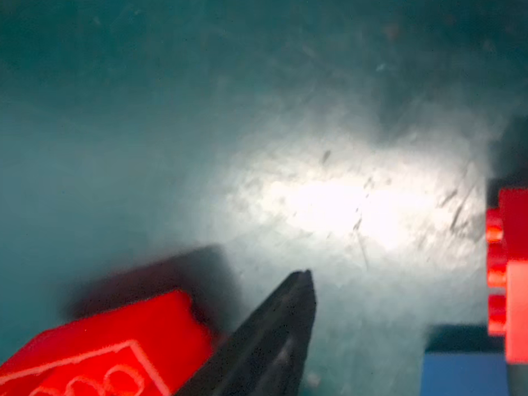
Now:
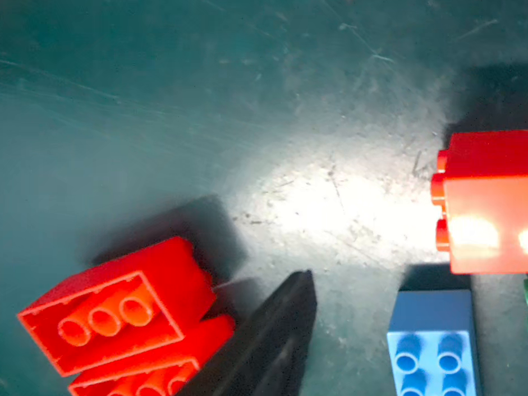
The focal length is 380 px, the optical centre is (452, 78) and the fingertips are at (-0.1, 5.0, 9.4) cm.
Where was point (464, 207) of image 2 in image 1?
[526, 290]
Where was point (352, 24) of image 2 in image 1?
[393, 64]
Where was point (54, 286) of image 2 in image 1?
[23, 345]
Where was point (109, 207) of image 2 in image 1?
[93, 256]
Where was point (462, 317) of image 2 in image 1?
[499, 387]
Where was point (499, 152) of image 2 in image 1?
out of view
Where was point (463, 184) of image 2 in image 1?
[527, 268]
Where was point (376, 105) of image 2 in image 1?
[414, 155]
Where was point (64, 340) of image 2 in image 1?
out of view
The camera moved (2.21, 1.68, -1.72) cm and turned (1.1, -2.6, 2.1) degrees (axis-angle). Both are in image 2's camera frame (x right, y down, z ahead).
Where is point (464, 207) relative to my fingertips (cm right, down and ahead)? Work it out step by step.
Same point in image 1: (526, 290)
Lens distortion: small
Corrected for the turn = (526, 290) rotated by (-1.1, 2.6, -2.1) degrees = (553, 299)
Disparity in y = 299 - 207 = 92 px
Pixels from centre = 299 - 78 = 221 px
Depth = (focal length × move down - pixels from centre × move ahead) / disparity = (380 × 1.68 - 221 × (-1.72)) / 92 = (638.4 - (-380.12)) / 92 = 1018.52 / 92 = 11.1 cm
Right of the camera ≈ 0.4 cm
Down from the camera ≈ 3.5 cm
From the fingertips = (right, down, depth) - fingertips = (0.4, 3.5, 11.1) - (-0.1, 5.0, 9.4) = (0.5, -1.5, 1.7) cm
Between the fingers? no
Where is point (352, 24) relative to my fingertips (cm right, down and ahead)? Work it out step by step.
Same point in image 1: (393, 64)
Lens distortion: small
Corrected for the turn = (393, 64) rotated by (-1.1, 2.6, -2.1) degrees = (410, 73)
Disparity in x = 410 - 352 = 58 px
Pixels from centre = 410 - 452 = -42 px
Depth = (focal length × move right - pixels from centre × move ahead) / disparity = (380 × 2.21 - (-42) × (-1.72)) / 58 = (839.8 - 72.24) / 58 = 767.56 / 58 = 13.2 cm
Right of the camera = (x - centre x) × depth / focal length = (352 - 452) × 13.2 / 380 = -3.5 cm
Down from the camera = (y - centre y) × depth / focal length = (24 - 78) × 13.2 / 380 = -1.9 cm
From the fingertips = (right, down, depth) - fingertips = (-3.5, -1.9, 13.2) - (-0.1, 5.0, 9.4) = (-3.4, -6.9, 3.8) cm
Between the fingers? no
